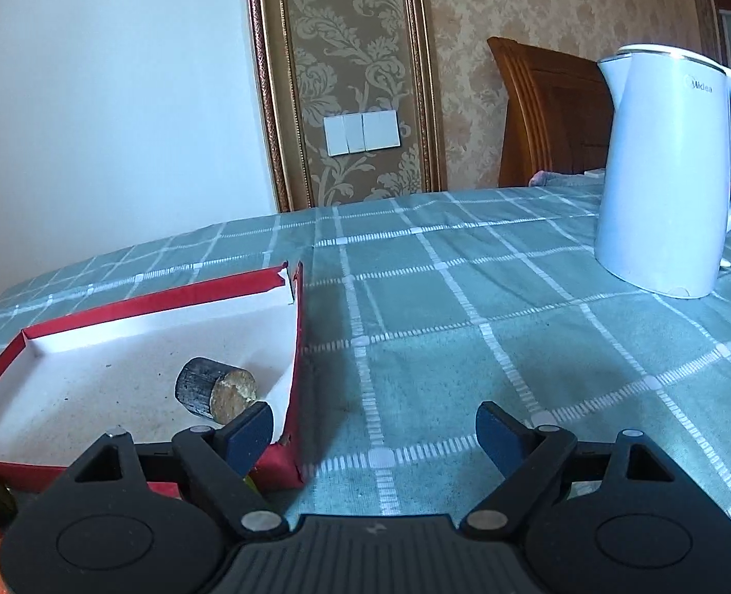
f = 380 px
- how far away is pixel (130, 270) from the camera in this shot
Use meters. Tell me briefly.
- The camera's distance to pixel (130, 270) comes out to 0.482 metres.
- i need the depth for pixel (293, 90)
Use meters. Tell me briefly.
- Pixel (293, 90) has a depth from the camera of 0.716 metres.
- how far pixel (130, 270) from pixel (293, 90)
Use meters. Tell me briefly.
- Between pixel (130, 270) and pixel (293, 90), the distance is 0.494 metres.
